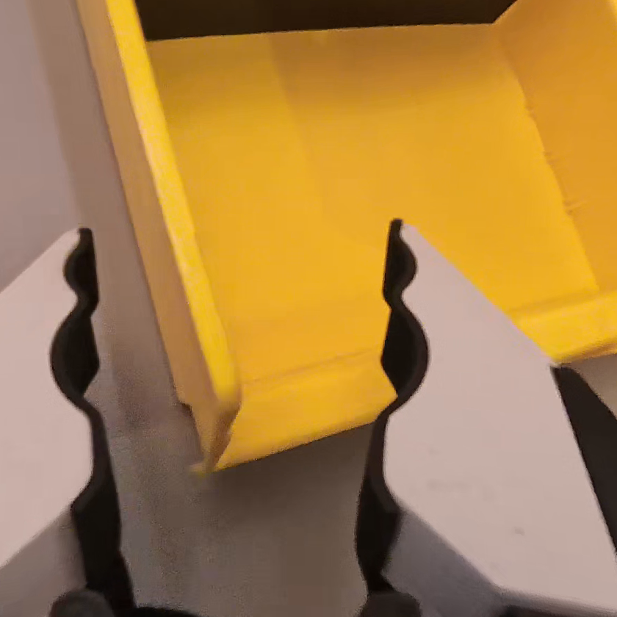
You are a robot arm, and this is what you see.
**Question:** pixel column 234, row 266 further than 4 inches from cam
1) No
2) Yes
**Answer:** 2

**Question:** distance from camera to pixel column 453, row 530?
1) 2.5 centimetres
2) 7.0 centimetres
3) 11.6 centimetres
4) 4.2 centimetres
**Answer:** 2

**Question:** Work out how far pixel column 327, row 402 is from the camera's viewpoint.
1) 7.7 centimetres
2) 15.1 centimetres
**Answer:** 2

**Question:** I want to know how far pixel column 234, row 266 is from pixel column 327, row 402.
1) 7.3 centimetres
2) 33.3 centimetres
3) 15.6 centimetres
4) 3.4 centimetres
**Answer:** 1

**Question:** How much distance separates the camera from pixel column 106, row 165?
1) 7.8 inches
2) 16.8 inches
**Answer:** 1

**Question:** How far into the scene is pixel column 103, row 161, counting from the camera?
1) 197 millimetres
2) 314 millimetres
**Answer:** 1

